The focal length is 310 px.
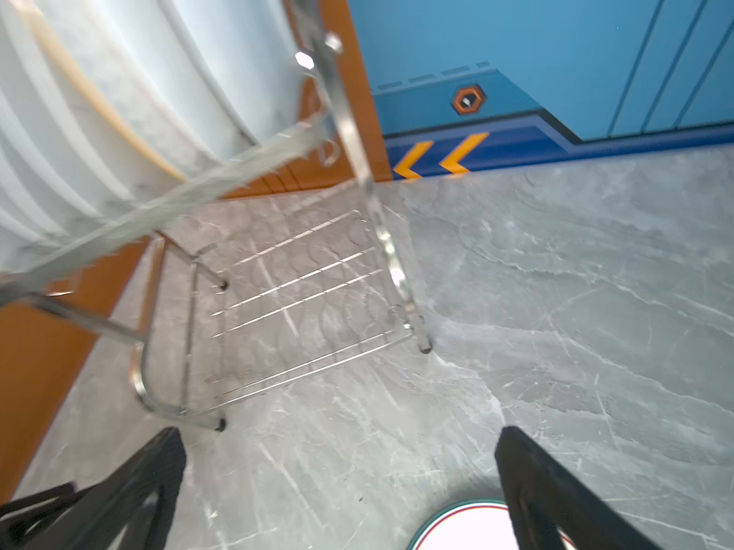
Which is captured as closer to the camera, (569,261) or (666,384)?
(666,384)

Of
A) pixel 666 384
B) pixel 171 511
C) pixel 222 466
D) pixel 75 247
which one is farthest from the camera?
pixel 222 466

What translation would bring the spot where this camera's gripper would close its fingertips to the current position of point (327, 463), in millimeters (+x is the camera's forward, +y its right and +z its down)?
(284, -41, 166)

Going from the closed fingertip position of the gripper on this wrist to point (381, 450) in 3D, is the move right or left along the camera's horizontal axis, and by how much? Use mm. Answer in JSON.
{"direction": "right", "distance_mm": 24}

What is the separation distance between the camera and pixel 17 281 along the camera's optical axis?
0.157 meters

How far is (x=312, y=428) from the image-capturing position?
403 millimetres

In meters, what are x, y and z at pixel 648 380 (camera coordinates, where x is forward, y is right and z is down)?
(0.340, 0.284, 0.100)

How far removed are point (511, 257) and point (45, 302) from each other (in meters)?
0.525

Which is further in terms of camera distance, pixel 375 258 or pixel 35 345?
pixel 35 345

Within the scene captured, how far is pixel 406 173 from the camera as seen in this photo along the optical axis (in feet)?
1.904

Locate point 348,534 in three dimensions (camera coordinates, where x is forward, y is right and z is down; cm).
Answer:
(34.2, -2.1, 26.3)

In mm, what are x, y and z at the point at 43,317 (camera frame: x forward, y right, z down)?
(550, -622, 77)

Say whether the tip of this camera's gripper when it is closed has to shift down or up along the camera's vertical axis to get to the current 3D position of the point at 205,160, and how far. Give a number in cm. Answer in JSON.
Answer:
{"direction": "up", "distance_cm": 10.2}

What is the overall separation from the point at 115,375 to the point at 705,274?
2.852 ft

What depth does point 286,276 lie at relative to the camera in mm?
536

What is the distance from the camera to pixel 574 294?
39.8 cm

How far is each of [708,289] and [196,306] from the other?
2.360ft

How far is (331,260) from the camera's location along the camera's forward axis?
525 millimetres

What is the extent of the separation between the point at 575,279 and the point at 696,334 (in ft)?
0.368

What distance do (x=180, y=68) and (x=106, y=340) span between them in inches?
26.44

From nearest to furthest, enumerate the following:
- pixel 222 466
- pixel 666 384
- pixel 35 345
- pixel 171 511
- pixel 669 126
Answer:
pixel 171 511
pixel 666 384
pixel 222 466
pixel 669 126
pixel 35 345

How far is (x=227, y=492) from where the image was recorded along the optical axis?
1.293 feet

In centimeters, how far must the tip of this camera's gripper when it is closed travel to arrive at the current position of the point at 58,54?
17.3

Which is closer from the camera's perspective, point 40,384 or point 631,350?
point 631,350

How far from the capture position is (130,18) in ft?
0.372

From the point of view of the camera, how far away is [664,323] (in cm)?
36.0

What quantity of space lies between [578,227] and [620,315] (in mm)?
120
